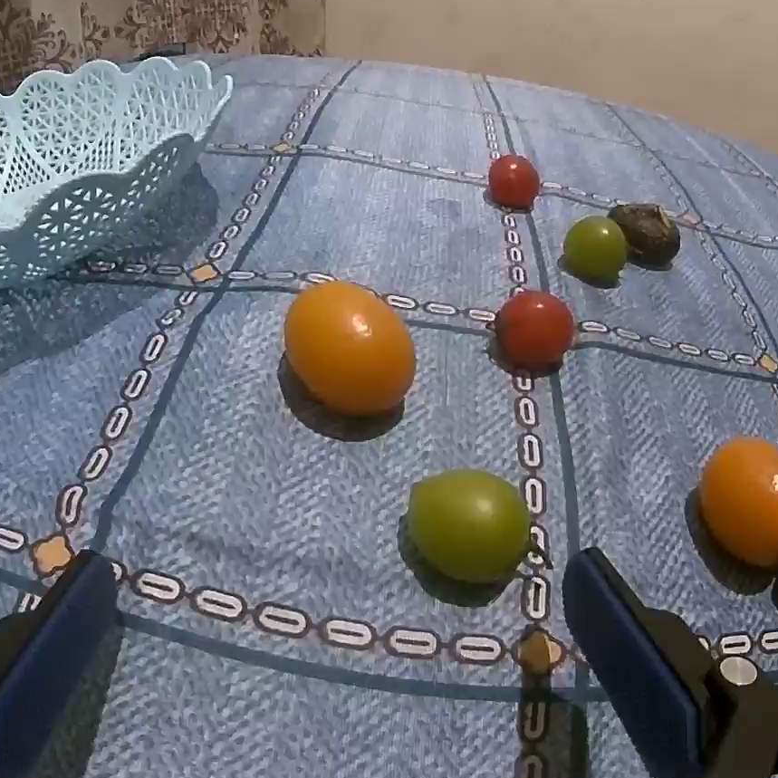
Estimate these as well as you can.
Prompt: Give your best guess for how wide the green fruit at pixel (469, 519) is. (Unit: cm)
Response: Roughly 2.9 cm.

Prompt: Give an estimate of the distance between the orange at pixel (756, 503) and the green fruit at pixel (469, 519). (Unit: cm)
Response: Roughly 8.7 cm.

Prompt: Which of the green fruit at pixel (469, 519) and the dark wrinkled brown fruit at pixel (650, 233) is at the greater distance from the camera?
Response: The dark wrinkled brown fruit.

